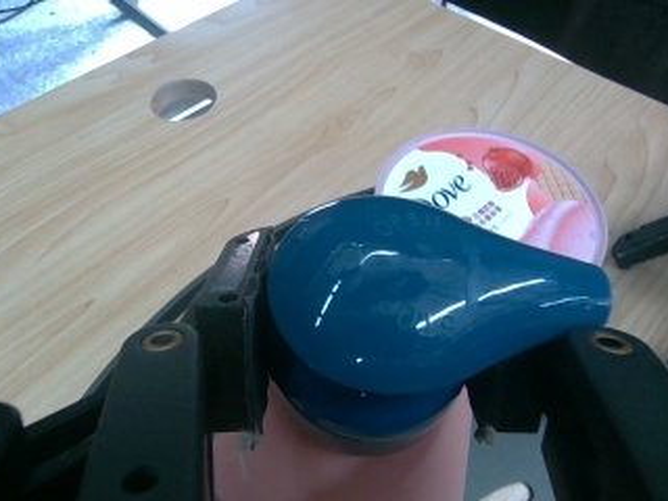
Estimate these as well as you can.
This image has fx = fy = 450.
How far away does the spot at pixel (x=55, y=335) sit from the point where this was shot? 23.0 centimeters
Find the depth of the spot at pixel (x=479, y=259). 7.9 centimeters
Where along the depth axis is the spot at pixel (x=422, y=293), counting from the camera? 7.5 centimeters
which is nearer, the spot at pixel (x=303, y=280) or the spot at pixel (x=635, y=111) The spot at pixel (x=303, y=280)
